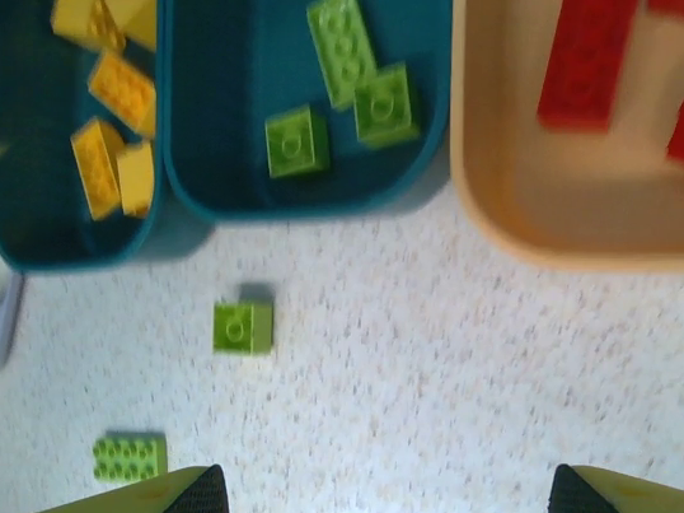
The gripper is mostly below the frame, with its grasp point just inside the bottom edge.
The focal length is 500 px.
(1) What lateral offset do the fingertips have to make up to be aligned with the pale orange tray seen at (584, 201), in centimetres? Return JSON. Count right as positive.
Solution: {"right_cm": 9.9}
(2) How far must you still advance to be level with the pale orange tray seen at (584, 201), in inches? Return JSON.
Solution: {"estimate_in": 6.9}
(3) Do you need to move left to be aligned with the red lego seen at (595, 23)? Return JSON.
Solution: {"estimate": false}
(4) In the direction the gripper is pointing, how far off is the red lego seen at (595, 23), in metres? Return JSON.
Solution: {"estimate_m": 0.190}
